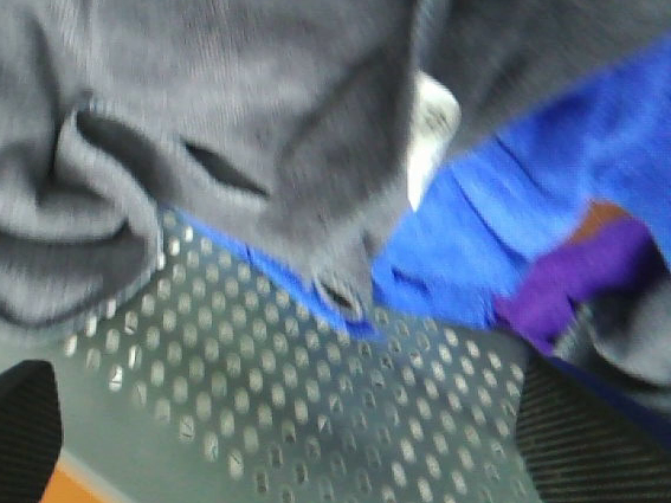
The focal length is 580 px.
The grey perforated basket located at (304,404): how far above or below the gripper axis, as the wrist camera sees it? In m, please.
0.061 m down
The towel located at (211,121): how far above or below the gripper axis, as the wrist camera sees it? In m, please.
0.042 m up
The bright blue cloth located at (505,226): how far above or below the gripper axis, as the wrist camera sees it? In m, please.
0.010 m up
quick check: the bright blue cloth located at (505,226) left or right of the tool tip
Right
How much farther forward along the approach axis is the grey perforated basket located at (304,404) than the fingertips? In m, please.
0.084 m
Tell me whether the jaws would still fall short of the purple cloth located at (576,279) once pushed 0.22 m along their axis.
No
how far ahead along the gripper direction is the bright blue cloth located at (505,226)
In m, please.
0.082 m
